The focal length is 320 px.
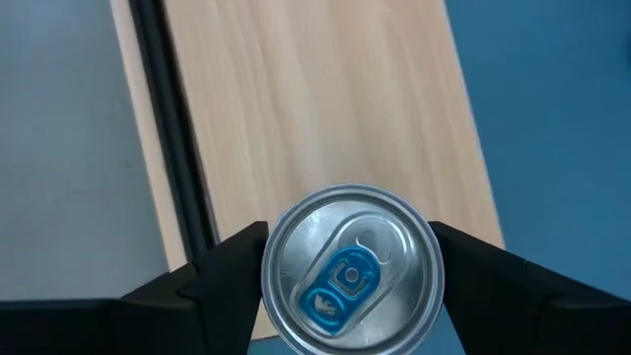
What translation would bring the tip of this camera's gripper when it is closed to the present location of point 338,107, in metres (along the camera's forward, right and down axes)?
(0.108, 0.003, -0.068)

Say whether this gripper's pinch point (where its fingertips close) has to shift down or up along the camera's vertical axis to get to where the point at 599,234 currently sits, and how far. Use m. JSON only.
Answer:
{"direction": "down", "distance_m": 0.023}

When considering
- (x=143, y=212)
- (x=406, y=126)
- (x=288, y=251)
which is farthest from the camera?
(x=143, y=212)

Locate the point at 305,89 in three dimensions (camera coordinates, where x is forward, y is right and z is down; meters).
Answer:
(0.218, -0.009, -0.062)

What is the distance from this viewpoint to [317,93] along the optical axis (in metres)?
0.218

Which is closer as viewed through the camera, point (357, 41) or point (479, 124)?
point (357, 41)

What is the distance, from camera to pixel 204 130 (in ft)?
0.732

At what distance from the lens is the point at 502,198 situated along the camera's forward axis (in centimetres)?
25.3

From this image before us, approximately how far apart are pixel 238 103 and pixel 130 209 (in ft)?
1.516

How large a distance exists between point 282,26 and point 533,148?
0.214 meters

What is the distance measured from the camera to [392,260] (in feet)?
0.303

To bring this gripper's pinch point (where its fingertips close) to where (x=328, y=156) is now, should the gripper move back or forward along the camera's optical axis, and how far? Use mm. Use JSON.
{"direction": "forward", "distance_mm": 108}

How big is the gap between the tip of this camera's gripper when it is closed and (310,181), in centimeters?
11.2

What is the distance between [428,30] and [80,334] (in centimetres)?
23.5

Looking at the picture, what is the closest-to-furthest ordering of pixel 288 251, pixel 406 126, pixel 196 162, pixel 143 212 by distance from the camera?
pixel 288 251, pixel 406 126, pixel 196 162, pixel 143 212

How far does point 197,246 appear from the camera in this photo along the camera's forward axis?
0.243 metres

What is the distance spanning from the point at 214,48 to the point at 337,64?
86 mm

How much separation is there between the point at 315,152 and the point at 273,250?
13.3cm

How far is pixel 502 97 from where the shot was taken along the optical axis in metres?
0.253

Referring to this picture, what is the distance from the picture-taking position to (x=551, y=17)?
0.249 m

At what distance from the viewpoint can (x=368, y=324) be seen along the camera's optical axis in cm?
8.8

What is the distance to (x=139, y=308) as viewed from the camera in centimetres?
4.2

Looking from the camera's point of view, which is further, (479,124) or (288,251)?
(479,124)

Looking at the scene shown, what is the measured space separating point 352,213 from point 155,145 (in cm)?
21.6

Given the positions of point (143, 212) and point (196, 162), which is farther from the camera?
point (143, 212)

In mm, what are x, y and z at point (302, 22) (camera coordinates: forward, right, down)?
(217, -11, -108)

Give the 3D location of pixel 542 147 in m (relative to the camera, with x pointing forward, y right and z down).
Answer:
(0.251, 0.178, -0.026)
